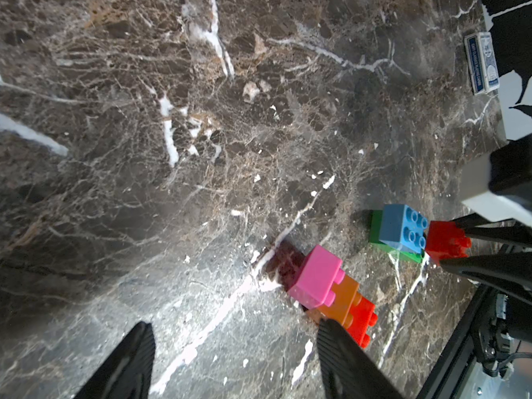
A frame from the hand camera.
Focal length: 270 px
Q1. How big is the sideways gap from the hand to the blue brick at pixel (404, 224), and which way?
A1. 14.5 centimeters right

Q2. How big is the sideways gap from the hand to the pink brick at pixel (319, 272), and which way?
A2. 5.8 centimeters right

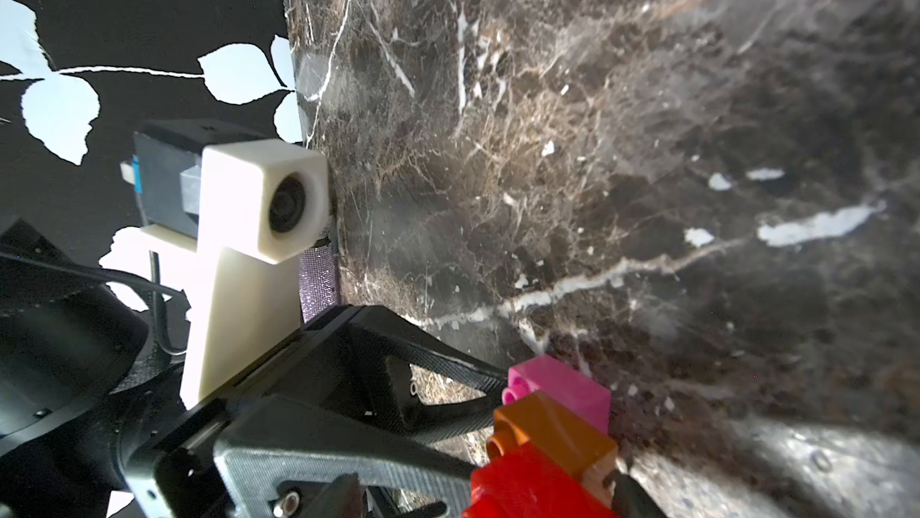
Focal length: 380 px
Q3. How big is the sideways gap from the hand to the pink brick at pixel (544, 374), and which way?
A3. 2.1 centimeters right

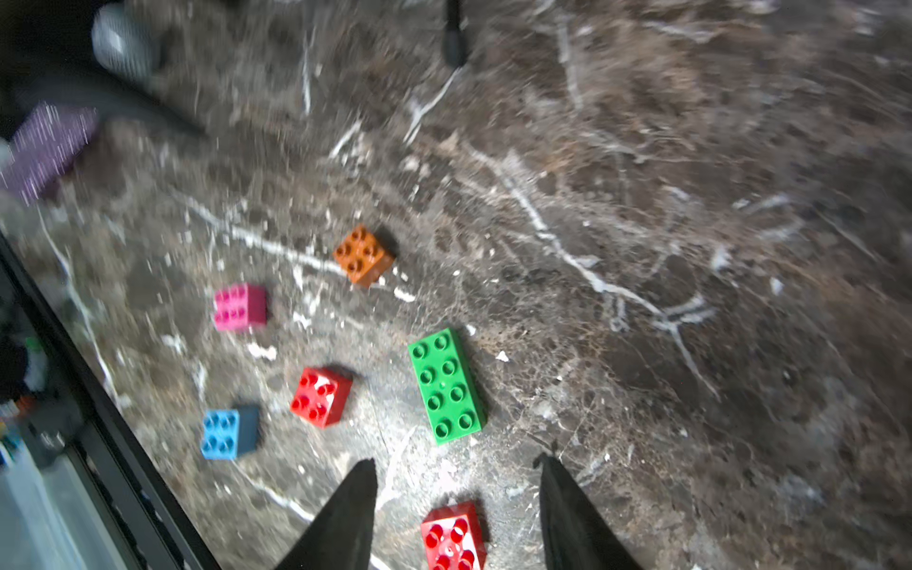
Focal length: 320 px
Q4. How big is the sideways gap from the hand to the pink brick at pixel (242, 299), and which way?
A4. 17.4 centimeters left

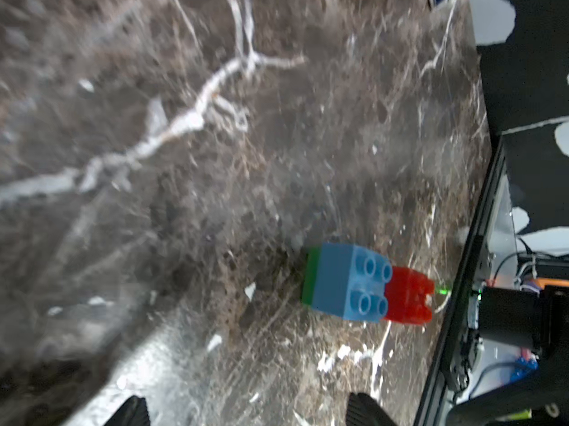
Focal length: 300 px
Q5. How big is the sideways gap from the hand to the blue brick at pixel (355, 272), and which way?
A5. 5.2 centimeters right

